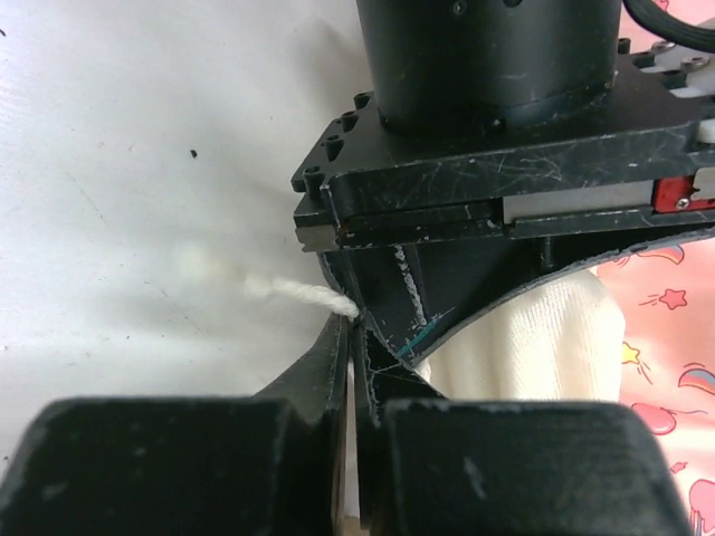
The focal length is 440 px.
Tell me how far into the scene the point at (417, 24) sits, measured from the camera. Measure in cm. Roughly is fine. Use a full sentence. The estimated depth of the point at (417, 24) from the camera is 8 cm.
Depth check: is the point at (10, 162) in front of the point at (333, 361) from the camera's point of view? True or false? false
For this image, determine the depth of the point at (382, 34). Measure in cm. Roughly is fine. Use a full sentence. The picture puts the point at (382, 34) at a depth of 9 cm.
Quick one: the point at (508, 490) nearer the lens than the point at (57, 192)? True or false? true
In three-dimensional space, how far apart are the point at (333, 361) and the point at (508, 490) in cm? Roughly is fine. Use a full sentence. The actual distance between the point at (333, 361) and the point at (508, 490) is close to 7 cm.
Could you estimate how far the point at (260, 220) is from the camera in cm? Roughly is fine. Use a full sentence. The camera is separated from the point at (260, 220) by 21 cm.
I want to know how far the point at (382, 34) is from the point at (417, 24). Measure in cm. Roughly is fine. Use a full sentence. Between the point at (382, 34) and the point at (417, 24), the distance is 1 cm.
